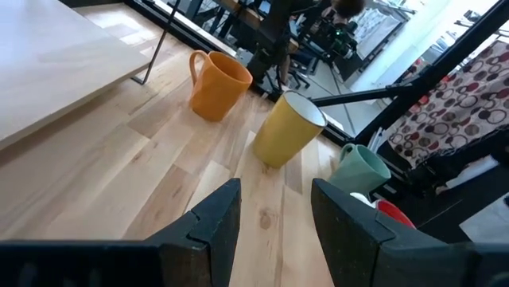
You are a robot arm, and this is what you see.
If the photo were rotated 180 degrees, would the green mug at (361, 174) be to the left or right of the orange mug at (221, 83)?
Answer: Left
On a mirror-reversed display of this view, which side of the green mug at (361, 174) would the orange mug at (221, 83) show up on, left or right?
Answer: Right
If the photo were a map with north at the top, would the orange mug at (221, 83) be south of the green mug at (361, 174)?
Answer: No
